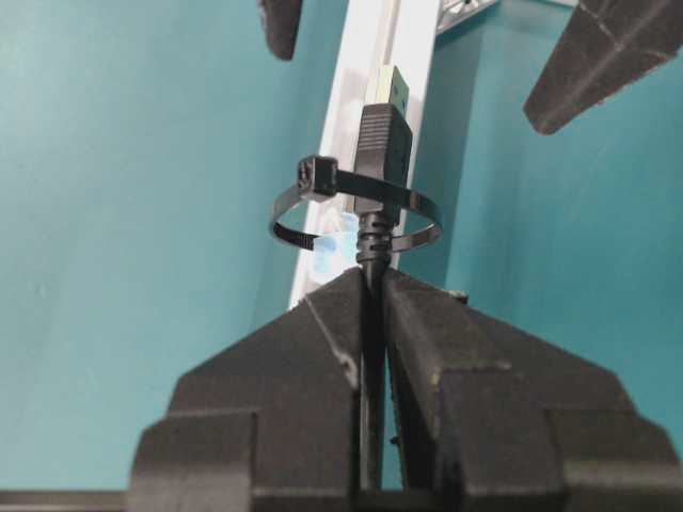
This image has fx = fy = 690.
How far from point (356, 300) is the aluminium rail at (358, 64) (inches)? 4.5 in
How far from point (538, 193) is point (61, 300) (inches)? 6.4 in
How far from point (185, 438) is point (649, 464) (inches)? 2.0 in
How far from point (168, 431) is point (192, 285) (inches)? 5.8 in
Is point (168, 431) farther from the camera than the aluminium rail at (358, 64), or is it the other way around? the aluminium rail at (358, 64)
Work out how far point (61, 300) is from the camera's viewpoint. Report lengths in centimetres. 21.7 cm
